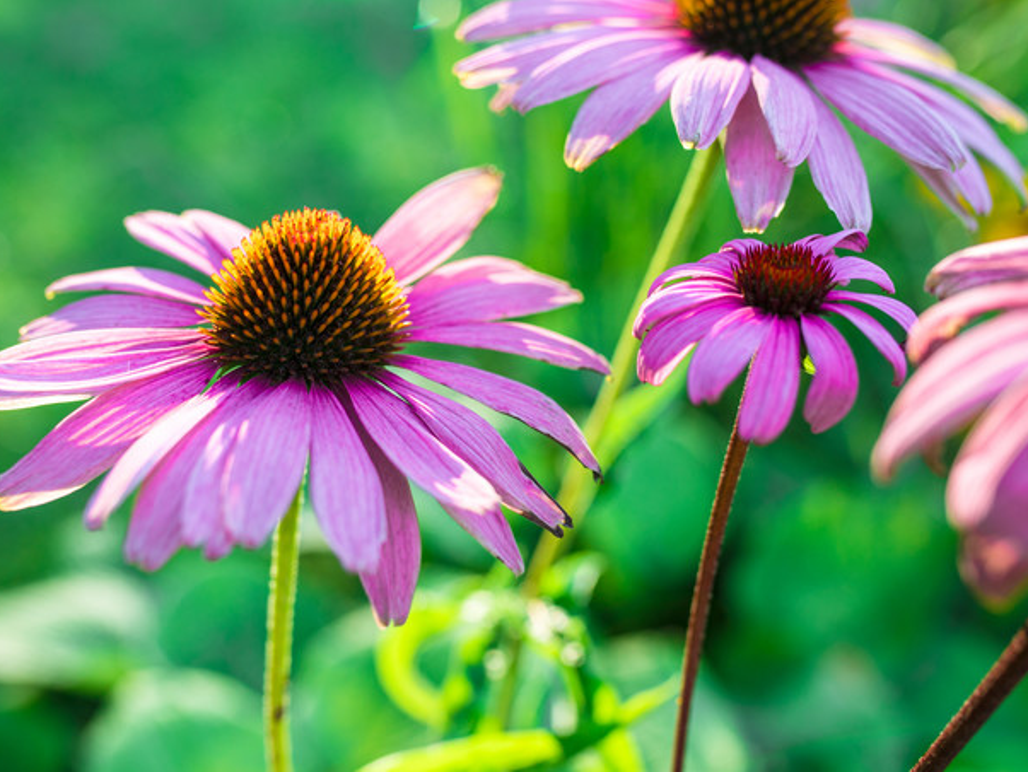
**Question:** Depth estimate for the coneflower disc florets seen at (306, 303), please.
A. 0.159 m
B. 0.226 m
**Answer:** B.

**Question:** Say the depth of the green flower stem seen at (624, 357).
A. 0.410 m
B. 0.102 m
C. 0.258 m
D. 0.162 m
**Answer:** C.

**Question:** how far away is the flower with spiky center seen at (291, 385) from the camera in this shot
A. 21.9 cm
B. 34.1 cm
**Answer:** A.

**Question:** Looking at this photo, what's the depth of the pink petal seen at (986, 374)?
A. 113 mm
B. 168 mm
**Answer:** B.

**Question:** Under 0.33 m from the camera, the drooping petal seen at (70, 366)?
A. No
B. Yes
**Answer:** B.

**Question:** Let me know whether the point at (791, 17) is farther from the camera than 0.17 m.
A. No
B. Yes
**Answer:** B.

